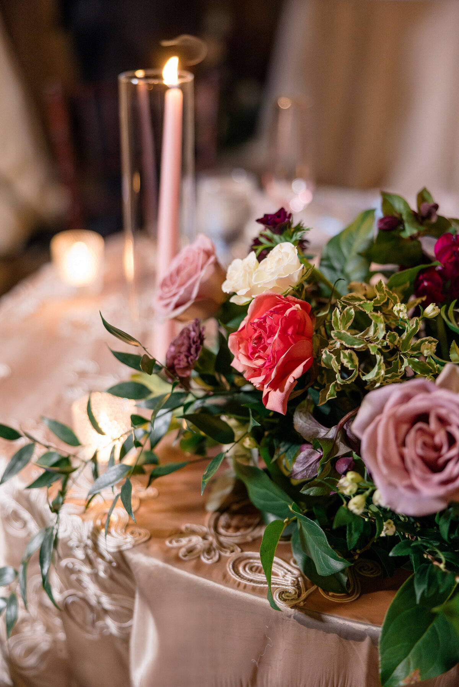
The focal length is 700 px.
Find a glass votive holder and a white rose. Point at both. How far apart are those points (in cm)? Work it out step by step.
Glass votive holder: pixel (106, 420), depth ≈ 58.5 cm
White rose: pixel (264, 274), depth ≈ 46.3 cm
Offset across the image ≈ 16.7 cm
Depth offset = 58.5 - 46.3 = 12.2 cm
Straight-line distance = √(offset across the image² + depth offset²) = √(16.7² + 12.2²) = 20.7 cm
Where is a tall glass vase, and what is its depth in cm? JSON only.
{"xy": [149, 168], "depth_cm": 65.0}
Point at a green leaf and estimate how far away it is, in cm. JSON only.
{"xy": [270, 553], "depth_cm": 46.5}
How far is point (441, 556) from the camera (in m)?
0.424
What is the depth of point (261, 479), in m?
0.507
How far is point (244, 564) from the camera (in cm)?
51.5
